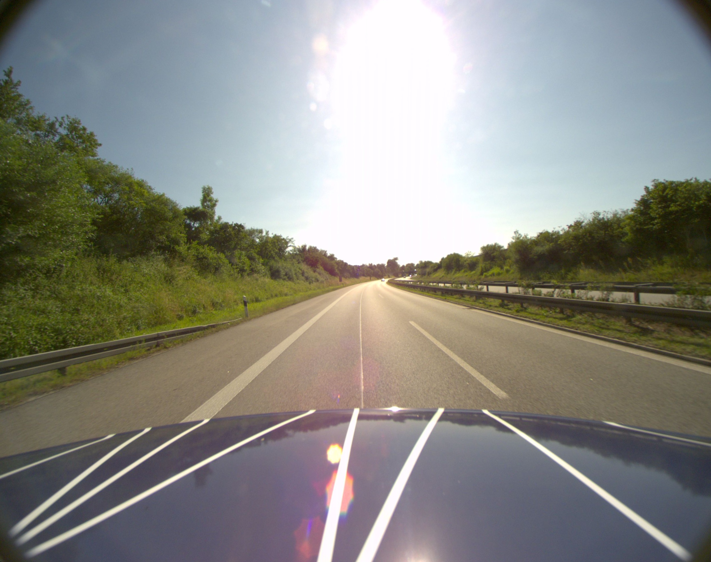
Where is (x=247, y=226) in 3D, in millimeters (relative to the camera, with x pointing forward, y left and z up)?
(31642, 13846, 7210)

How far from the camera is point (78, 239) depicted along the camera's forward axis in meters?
9.02

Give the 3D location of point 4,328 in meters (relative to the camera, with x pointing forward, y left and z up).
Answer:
(6.46, 9.12, -1.16)

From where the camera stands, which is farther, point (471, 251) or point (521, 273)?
point (471, 251)

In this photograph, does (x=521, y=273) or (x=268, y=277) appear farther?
(x=521, y=273)

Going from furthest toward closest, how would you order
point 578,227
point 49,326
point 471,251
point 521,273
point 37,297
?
point 471,251, point 521,273, point 578,227, point 37,297, point 49,326

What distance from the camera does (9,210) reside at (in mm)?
7848

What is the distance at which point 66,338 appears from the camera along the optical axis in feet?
23.6

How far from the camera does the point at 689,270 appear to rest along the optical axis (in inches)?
707

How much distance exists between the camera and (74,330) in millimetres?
7514

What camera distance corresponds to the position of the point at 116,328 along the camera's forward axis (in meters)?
8.68

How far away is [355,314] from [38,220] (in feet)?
38.4

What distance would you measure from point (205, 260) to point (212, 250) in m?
1.05

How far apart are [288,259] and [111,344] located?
116ft

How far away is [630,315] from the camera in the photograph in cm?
557

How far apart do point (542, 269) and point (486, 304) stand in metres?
29.1

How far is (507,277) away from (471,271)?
1973 cm

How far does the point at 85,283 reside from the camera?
393 inches

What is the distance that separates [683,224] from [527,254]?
1791cm

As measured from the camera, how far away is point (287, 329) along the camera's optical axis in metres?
8.71

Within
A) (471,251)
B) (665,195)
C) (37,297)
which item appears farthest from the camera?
(471,251)

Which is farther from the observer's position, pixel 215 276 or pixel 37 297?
pixel 215 276

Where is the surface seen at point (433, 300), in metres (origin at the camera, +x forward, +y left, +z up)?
(18.29, -5.59, -1.26)
